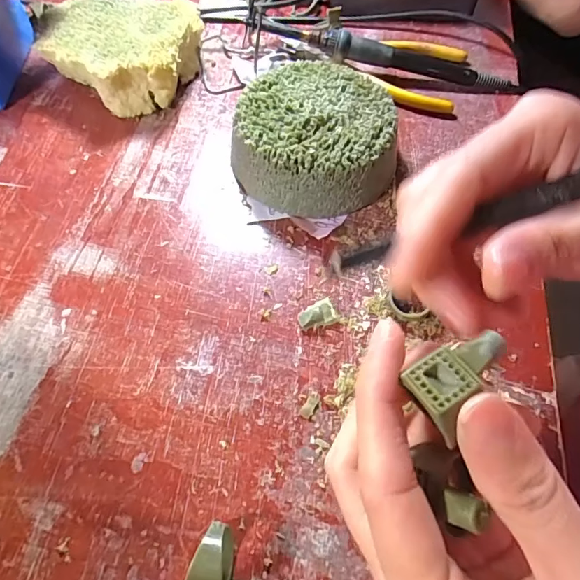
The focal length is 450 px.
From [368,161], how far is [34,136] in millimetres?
242

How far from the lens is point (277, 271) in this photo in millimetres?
265

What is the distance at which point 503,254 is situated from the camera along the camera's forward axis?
0.12 meters

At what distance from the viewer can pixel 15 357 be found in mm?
241

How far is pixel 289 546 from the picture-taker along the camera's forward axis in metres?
0.20

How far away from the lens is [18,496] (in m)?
0.21

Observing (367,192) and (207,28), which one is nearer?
(367,192)

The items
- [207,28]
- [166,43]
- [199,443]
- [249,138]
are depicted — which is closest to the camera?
[199,443]

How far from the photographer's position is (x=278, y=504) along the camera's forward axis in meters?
0.21

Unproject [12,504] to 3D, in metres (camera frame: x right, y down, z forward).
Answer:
(-0.121, 0.092, 0.210)

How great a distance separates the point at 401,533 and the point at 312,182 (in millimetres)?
187

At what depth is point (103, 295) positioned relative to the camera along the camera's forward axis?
0.26 metres

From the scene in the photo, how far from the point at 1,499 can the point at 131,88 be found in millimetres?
259

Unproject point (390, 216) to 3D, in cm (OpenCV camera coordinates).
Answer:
(6.4, -4.8, 28.4)

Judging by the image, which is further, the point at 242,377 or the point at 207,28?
the point at 207,28

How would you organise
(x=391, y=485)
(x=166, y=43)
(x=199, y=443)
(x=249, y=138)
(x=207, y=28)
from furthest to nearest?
(x=207, y=28)
(x=166, y=43)
(x=249, y=138)
(x=199, y=443)
(x=391, y=485)

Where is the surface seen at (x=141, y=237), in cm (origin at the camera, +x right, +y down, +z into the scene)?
(-9.2, -3.4, 27.8)

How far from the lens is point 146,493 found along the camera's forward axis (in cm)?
21.2

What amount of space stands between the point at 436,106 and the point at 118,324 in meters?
0.27

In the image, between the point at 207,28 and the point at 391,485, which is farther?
the point at 207,28

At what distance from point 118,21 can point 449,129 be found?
26.0 centimetres

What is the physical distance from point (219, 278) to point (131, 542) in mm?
130

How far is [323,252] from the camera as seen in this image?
0.893ft
